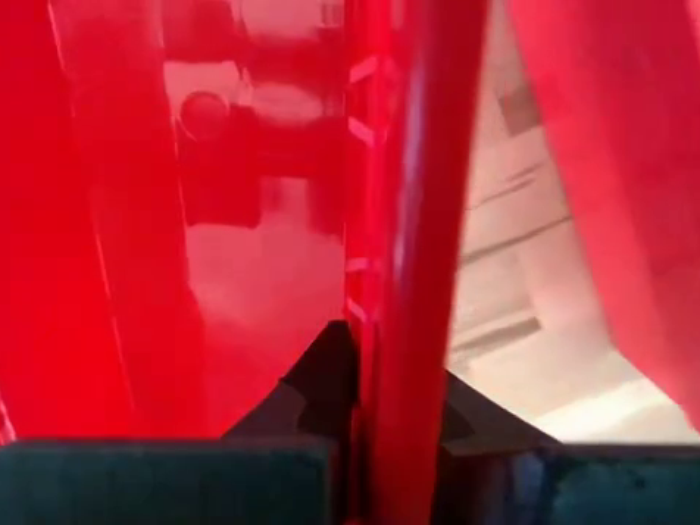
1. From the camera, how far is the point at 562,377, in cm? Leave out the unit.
24.0
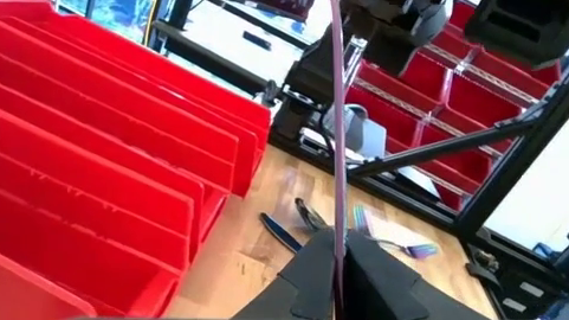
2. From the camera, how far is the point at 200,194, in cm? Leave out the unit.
25.6
